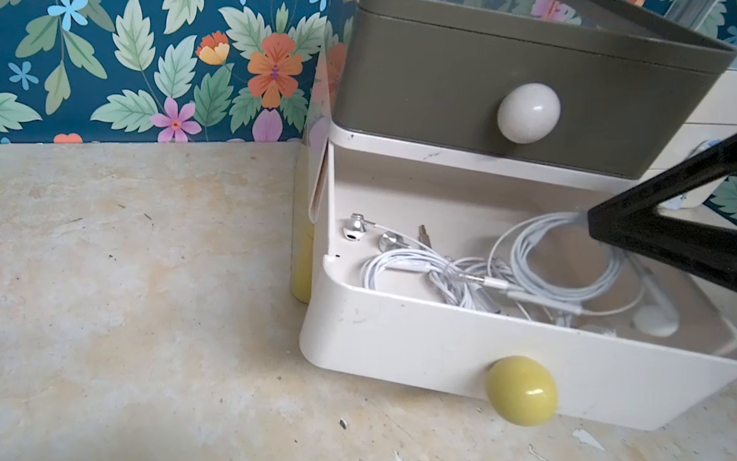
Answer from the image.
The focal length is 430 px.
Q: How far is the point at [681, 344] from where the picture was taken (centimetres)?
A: about 24.9 cm
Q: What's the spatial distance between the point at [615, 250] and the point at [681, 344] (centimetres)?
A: about 5.3 cm
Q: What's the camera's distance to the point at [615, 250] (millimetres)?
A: about 278 mm
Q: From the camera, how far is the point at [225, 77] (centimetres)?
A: about 51.3 cm
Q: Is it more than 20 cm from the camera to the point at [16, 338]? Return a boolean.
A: true
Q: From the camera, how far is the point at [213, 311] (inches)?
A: about 12.5 in
